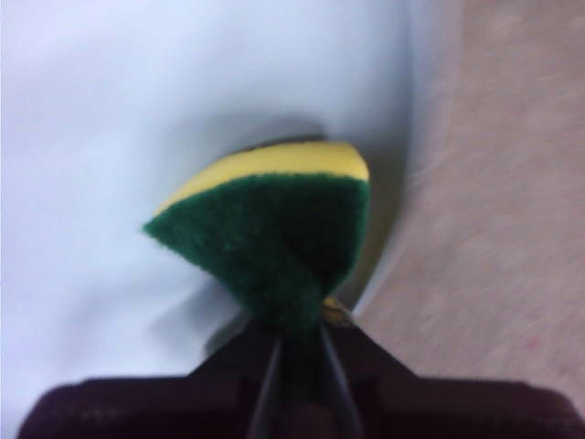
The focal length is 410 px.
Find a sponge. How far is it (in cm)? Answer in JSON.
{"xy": [271, 219], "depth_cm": 11.9}
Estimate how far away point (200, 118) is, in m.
0.160
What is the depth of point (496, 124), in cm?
31.6
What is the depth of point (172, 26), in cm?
14.7
